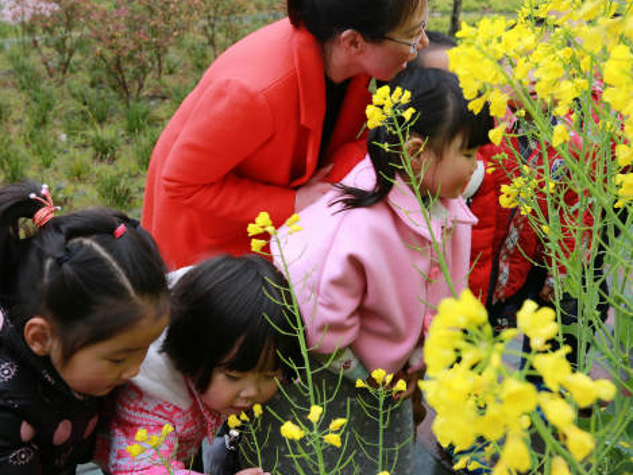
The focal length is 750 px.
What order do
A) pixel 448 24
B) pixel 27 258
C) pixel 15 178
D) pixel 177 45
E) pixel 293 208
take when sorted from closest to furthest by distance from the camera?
pixel 27 258 → pixel 293 208 → pixel 15 178 → pixel 177 45 → pixel 448 24

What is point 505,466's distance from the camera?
0.59m

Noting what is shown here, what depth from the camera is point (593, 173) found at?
1862 millimetres

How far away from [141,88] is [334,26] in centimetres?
492

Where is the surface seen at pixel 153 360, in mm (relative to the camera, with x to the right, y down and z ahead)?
(-374, 283, 1730)

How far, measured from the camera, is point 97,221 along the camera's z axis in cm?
150

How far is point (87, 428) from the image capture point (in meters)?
1.67

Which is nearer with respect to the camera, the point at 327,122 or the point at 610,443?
the point at 610,443

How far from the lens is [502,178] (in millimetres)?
2365

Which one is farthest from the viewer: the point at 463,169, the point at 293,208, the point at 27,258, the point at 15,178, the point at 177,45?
the point at 177,45

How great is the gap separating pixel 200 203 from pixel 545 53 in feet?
3.81

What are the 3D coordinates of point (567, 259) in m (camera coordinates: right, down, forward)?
(0.47, 0.04, 1.41)

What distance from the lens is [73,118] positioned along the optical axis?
6129 mm

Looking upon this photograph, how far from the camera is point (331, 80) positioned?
212cm

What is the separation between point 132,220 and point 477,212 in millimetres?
1121

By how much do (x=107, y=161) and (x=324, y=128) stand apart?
3506 millimetres

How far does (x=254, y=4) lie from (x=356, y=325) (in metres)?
7.81

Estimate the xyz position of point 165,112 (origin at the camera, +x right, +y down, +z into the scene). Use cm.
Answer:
(-129, -107, 639)

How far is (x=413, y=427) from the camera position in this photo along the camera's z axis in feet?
7.48

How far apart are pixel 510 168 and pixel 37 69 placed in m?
6.40

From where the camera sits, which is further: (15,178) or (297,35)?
(15,178)

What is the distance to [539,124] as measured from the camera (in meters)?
1.12
